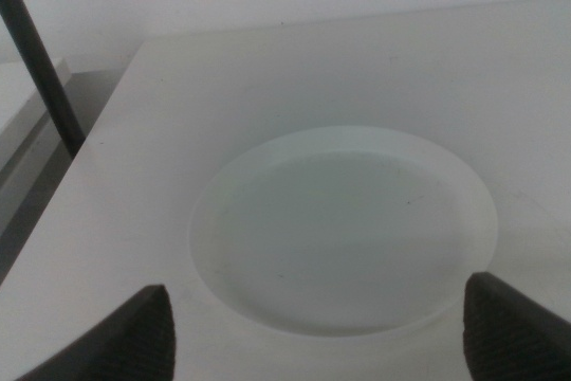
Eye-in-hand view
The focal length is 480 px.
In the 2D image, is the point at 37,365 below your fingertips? yes
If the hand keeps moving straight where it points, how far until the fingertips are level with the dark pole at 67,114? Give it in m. 0.307 m
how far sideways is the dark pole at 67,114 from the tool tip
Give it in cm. 20.9 cm left
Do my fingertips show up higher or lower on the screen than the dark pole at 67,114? lower
